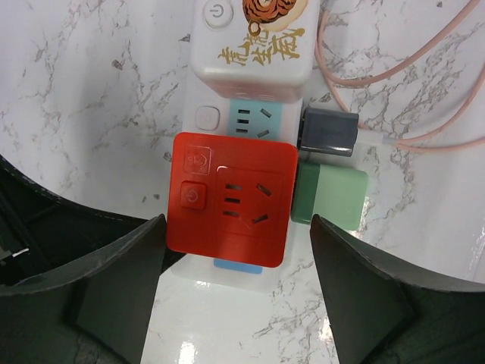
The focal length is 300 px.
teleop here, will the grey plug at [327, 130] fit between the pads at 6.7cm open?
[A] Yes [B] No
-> [A]
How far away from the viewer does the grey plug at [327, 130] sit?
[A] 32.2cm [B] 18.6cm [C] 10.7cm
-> [B]
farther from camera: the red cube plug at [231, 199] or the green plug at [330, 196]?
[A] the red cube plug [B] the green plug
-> [B]
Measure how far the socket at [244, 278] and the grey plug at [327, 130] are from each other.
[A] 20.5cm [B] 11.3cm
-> [B]
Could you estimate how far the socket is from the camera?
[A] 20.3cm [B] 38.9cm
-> [A]
